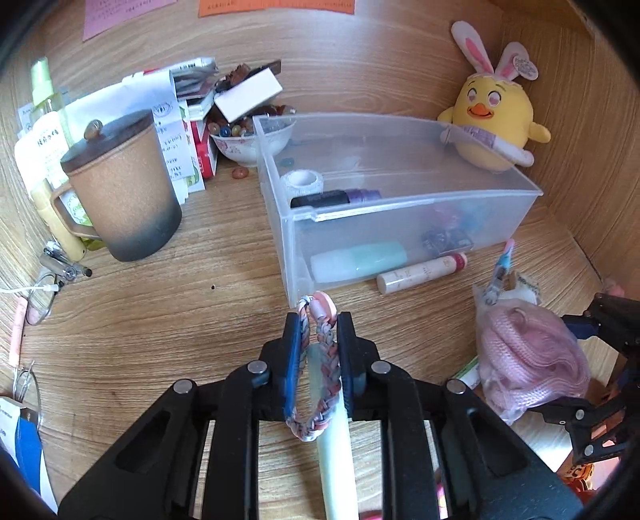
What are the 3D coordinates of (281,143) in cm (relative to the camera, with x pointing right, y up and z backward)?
(-4.1, 12.1, -23.6)

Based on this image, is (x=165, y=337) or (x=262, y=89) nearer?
(x=165, y=337)

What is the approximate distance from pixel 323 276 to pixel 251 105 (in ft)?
0.69

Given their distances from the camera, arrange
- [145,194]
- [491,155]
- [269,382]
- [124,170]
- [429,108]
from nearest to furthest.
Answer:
[269,382], [124,170], [145,194], [491,155], [429,108]

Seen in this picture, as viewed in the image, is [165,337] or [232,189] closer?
[165,337]

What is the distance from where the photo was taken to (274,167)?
0.13 meters

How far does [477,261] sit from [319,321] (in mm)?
168

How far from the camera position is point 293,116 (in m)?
0.21

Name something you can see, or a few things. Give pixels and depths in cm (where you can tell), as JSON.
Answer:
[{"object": "purple bottle", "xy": [336, 196], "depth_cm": 19.7}, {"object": "pale green tube", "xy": [334, 459], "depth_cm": 8.5}, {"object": "clear plastic bin", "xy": [400, 223]}, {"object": "cream tube", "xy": [421, 270], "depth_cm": 17.1}, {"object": "brown lidded mug", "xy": [119, 187], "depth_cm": 12.9}, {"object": "tape roll", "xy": [300, 181], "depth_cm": 22.0}]

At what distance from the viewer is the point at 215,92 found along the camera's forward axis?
219 mm

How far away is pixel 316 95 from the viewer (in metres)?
0.30

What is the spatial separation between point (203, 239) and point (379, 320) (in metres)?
0.16

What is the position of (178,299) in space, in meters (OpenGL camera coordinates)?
(-0.105, -0.030, -0.160)

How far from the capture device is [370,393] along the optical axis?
0.236 feet

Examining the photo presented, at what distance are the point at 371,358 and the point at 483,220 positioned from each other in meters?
0.16

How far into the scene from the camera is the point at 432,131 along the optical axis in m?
0.26

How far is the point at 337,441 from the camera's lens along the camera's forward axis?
0.09 metres

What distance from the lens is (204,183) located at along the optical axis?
249 millimetres
